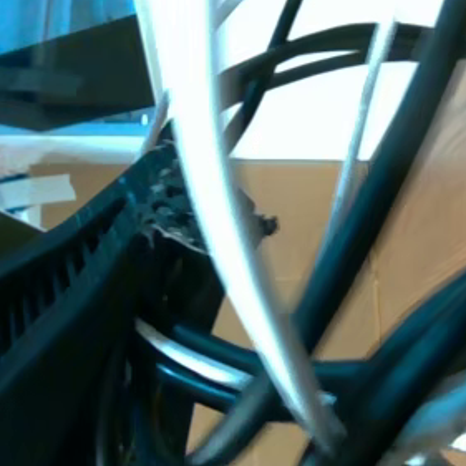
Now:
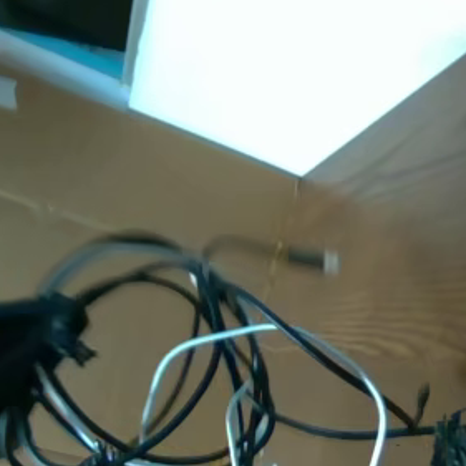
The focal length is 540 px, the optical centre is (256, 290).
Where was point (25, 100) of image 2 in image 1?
[81, 187]
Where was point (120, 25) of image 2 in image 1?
[142, 85]
